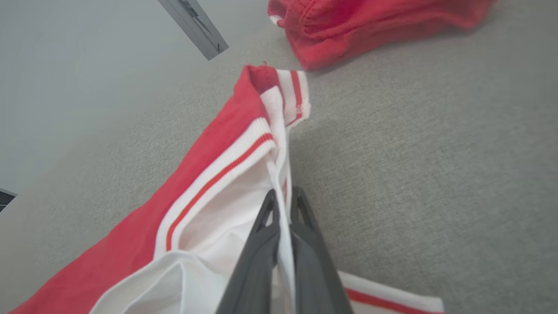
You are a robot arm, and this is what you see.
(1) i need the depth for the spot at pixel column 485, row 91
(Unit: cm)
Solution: Somewhere near 13.4 centimeters.
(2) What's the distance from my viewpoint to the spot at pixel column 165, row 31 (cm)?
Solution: I'd say 56.3 centimeters.
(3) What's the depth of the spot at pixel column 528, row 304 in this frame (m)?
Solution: Its depth is about 0.085 meters.
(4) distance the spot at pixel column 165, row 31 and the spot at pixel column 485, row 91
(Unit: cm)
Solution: Just about 64.0 centimeters.
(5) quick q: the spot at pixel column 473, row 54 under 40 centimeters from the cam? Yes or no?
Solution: Yes.
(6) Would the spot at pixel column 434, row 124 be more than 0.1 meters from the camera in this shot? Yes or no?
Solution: Yes.
